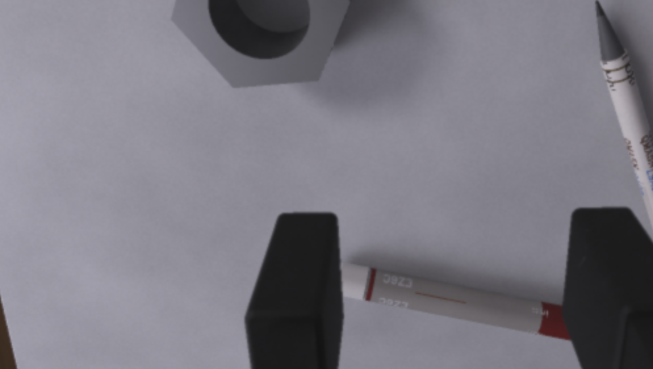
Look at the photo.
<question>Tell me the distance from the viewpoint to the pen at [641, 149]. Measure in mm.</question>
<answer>About 173 mm</answer>
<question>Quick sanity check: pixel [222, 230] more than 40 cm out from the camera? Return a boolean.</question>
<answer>False</answer>
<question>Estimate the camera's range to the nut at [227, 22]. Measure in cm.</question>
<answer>About 16.8 cm</answer>
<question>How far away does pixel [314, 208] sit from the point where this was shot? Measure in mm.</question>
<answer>About 209 mm</answer>
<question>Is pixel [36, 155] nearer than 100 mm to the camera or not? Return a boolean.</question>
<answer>False</answer>
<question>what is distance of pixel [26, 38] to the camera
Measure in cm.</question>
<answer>About 19.4 cm</answer>
